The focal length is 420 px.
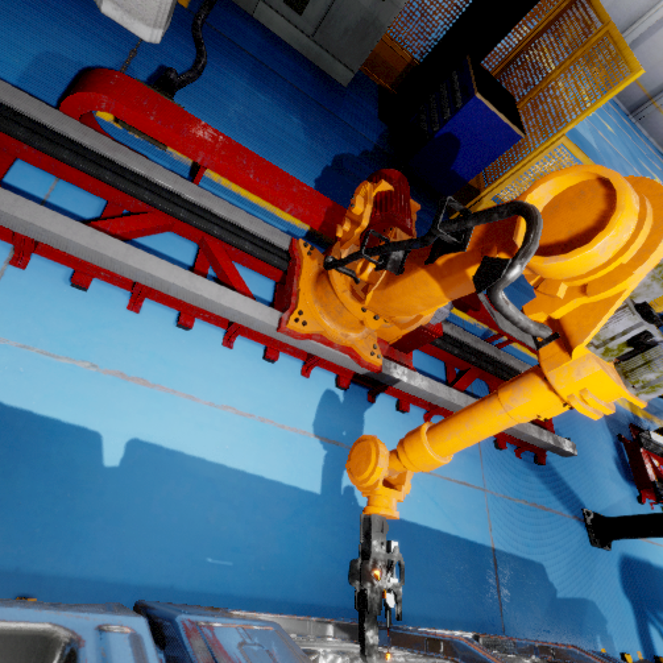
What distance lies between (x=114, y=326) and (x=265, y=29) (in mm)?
4412

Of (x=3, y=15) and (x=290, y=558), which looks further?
(x=3, y=15)

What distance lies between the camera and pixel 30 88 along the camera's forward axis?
2812 millimetres

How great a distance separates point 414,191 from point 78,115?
13.2 ft

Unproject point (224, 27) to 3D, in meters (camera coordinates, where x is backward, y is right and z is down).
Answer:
(-4.57, -1.16, -3.25)

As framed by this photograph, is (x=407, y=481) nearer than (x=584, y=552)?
Yes

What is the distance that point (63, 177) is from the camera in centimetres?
258

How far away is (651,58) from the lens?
2106cm

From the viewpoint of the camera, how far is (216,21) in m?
4.53

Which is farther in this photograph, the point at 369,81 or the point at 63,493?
the point at 369,81

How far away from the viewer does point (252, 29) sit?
4.89 meters

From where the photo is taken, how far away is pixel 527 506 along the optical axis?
164 inches

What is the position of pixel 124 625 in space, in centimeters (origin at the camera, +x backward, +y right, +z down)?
(-80, -42, 59)

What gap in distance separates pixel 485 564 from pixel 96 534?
2.99 m

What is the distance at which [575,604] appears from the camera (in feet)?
13.0

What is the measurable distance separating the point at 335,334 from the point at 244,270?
944 mm

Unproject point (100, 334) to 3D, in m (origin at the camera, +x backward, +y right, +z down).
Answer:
(-2.39, -1.37, 0.02)

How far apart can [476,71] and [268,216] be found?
9.97 feet

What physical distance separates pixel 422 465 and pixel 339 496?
4.24 feet

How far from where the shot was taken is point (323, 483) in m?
2.88

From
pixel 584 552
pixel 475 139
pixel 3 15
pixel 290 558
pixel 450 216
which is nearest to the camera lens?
pixel 290 558

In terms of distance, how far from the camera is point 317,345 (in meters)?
2.89

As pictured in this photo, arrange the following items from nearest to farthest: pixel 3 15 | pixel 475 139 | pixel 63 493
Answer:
pixel 63 493
pixel 3 15
pixel 475 139
